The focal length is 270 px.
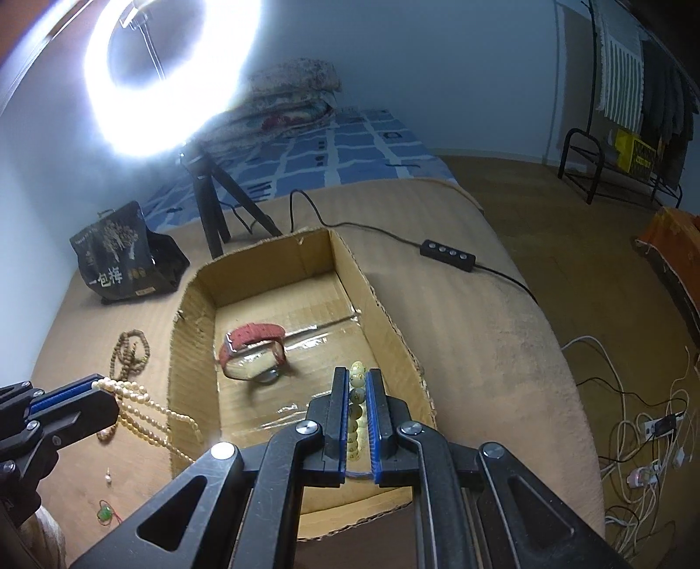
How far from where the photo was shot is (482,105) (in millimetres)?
1135

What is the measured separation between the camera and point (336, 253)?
0.290m

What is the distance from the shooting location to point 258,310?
0.290 metres

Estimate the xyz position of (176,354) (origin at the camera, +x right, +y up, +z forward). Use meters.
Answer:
(-0.154, -0.044, 0.197)

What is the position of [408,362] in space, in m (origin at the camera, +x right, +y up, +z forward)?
(0.037, -0.038, 0.171)

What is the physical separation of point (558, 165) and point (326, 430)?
2229 mm

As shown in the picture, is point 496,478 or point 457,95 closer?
point 496,478

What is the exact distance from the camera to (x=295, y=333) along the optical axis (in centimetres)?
26.4

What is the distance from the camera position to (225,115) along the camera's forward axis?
76.7 cm

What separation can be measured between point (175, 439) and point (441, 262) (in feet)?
1.069

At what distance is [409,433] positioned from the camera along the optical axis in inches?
3.04

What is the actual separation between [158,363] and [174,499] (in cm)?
29.4

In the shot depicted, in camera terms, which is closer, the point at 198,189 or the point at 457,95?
the point at 198,189

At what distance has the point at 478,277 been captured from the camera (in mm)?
292

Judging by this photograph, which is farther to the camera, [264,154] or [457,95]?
[457,95]

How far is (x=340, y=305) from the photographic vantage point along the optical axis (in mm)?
280

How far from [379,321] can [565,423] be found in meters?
0.202

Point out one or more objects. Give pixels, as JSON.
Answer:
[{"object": "necklace", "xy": [145, 416]}, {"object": "loose pearl", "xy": [108, 477]}, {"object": "cream bead bracelet", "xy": [357, 390]}]
